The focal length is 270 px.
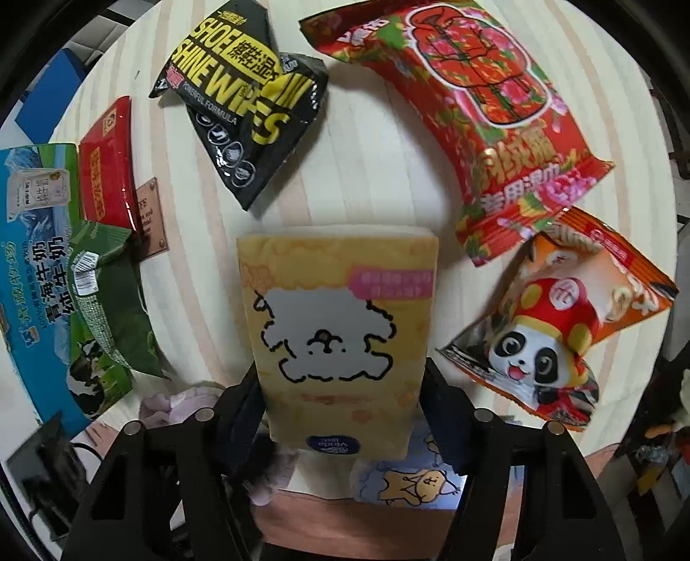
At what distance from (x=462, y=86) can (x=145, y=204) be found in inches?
7.02

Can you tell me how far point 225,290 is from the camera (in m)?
0.135

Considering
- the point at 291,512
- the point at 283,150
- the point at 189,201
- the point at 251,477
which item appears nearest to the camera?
the point at 283,150

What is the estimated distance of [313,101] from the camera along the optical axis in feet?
0.277

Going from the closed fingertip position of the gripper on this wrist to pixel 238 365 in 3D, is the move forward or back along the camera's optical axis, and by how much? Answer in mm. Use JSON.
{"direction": "forward", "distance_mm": 22}

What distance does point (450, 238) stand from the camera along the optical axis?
0.105 metres

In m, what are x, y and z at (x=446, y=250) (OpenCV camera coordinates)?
(0.044, -0.019, 0.108)

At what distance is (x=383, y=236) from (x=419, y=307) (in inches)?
0.95

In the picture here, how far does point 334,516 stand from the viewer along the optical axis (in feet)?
0.641

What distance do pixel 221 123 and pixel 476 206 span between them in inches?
4.28

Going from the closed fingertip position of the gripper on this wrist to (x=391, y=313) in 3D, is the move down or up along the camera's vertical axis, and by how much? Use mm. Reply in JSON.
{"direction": "up", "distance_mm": 31}

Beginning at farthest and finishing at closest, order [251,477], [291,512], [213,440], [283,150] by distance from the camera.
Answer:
[291,512] → [251,477] → [283,150] → [213,440]

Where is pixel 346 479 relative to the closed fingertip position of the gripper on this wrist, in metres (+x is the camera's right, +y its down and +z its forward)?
(0.000, 0.118, 0.051)

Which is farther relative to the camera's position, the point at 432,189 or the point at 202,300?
the point at 202,300

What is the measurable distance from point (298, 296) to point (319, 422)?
2.13 inches

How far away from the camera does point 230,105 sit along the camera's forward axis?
8.3cm

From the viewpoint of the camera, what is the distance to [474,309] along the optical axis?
11.3 centimetres

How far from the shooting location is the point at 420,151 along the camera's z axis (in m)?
0.095

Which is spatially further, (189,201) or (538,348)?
(189,201)

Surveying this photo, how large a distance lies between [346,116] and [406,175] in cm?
3.7

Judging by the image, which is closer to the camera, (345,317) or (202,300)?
(345,317)

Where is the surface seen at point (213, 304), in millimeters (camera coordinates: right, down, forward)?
(-76, 6, 140)

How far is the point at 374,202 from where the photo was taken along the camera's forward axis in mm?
106

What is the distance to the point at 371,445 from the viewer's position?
0.099 metres

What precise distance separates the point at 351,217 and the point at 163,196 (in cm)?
11.5

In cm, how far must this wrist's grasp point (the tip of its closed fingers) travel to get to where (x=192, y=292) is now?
10.0

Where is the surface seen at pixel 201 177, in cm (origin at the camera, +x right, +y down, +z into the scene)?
(-7.7, -6.2, 11.6)
